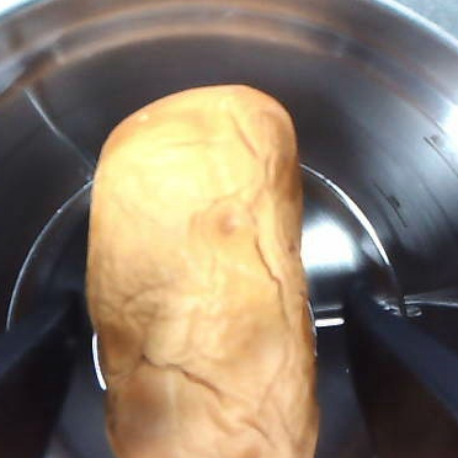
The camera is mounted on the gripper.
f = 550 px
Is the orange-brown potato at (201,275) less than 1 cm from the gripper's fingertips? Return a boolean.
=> false
